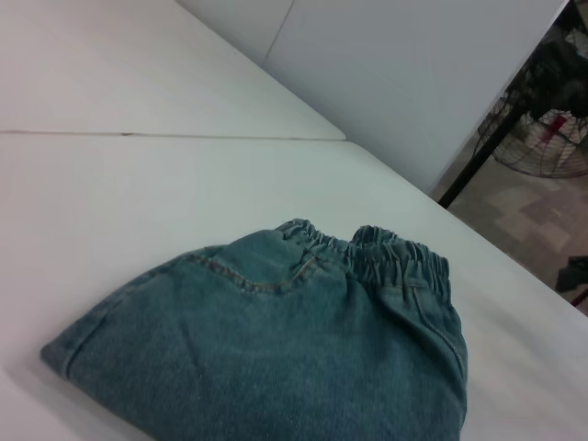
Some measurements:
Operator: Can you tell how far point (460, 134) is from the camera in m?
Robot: 0.862
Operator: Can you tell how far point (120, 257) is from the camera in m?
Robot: 0.365
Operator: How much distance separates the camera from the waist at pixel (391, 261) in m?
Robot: 0.404
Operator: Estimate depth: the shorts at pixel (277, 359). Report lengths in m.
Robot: 0.301
